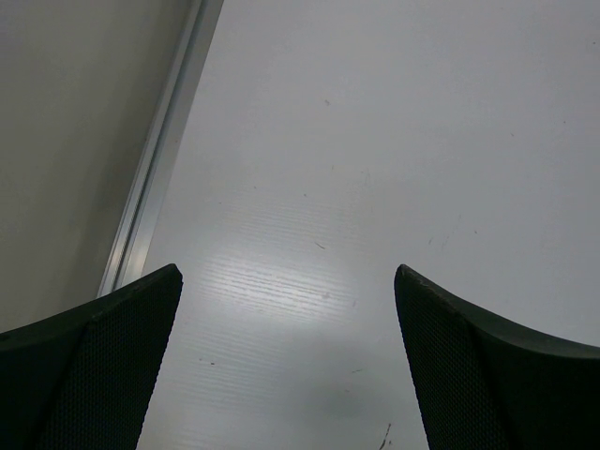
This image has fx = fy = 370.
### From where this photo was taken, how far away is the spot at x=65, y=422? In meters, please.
0.077

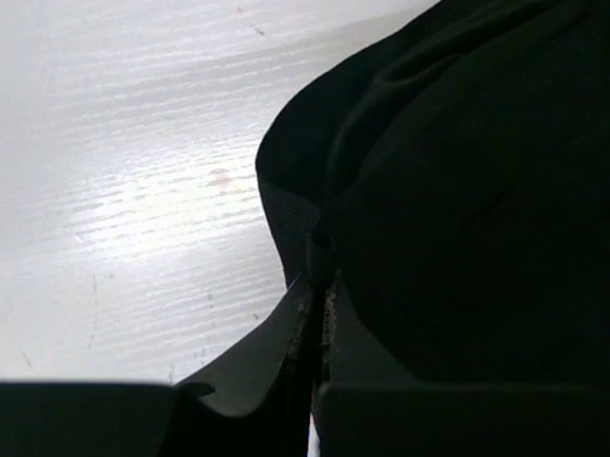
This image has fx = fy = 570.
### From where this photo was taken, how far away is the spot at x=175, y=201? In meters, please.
0.259

